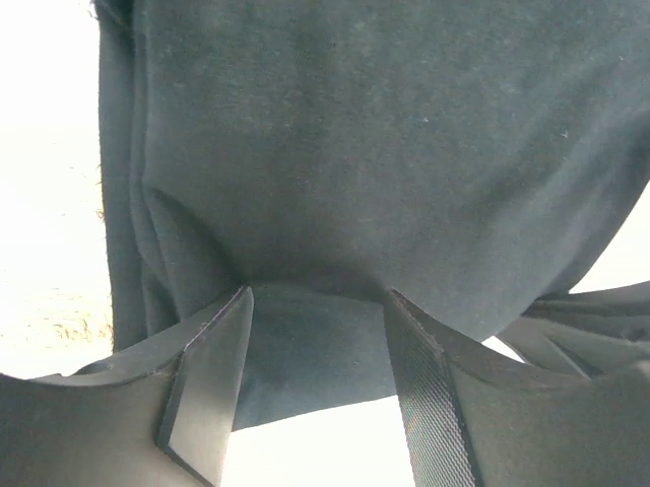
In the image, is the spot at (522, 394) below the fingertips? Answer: yes
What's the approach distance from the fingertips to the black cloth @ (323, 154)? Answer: approx. 0.8 inches
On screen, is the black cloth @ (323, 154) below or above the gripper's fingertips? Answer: above
